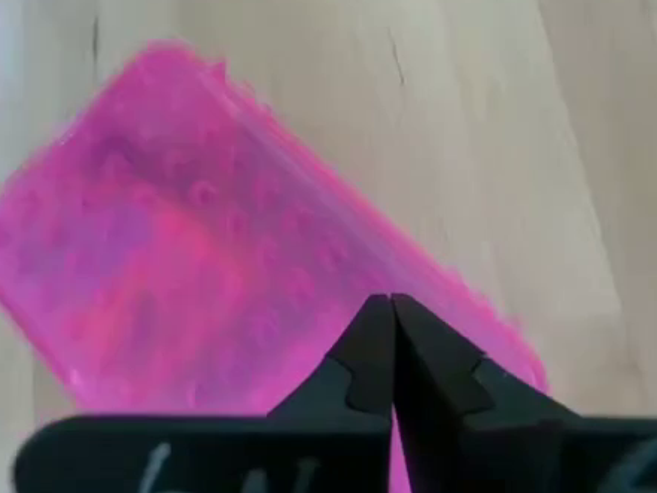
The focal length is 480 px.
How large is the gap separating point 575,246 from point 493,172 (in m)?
0.050

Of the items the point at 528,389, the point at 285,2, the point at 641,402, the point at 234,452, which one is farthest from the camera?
the point at 285,2

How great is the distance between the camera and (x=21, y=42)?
280 millimetres

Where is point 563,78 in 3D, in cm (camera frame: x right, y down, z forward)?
(11.4, -8.1, 23.0)

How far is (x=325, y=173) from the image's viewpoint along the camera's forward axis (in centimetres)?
23.6

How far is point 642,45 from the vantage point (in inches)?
8.96

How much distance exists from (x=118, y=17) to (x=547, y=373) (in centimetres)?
29.0

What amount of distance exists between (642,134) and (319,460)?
24.5 centimetres

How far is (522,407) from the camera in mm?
63

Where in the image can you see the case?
(206, 262)

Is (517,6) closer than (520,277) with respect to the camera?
No

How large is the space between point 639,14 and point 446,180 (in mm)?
127

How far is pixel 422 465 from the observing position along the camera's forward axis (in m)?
0.074

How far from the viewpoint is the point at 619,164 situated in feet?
0.715

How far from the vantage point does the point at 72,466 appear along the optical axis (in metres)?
0.035

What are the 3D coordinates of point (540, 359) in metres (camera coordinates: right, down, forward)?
(0.091, 0.049, 0.205)

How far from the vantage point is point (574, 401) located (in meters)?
0.200

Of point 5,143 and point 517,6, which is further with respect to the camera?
point 5,143
